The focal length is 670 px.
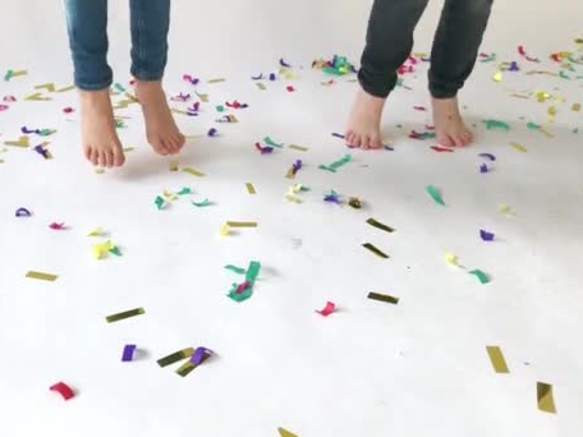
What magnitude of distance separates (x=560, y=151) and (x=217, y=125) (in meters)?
0.65

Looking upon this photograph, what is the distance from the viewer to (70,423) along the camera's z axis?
64cm

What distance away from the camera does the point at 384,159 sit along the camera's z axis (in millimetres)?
1216

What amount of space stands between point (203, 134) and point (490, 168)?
526mm

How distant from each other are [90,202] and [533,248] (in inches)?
25.9

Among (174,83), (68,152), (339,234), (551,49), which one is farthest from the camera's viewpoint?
(551,49)

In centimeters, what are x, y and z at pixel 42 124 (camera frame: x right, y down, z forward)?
(-48, -18, 127)

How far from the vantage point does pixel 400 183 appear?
1.13 m

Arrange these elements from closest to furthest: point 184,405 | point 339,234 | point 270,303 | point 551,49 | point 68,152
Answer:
point 184,405 → point 270,303 → point 339,234 → point 68,152 → point 551,49

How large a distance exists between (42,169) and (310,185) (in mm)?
445

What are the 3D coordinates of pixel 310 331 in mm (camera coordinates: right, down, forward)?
(21, 132, 782)

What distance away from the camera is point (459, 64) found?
128cm

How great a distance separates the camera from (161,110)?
1.17 meters

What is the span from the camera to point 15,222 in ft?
3.10

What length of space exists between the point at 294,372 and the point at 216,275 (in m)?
0.19

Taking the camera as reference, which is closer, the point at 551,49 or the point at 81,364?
the point at 81,364

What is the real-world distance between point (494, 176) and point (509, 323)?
42 centimetres

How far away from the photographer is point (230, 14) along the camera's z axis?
2.11m

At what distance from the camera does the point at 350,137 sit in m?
1.26

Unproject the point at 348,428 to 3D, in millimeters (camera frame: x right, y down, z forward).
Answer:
(56, 207, 664)

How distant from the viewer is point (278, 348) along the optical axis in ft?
2.48

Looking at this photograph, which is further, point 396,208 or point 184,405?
point 396,208

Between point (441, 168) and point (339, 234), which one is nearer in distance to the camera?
point (339, 234)
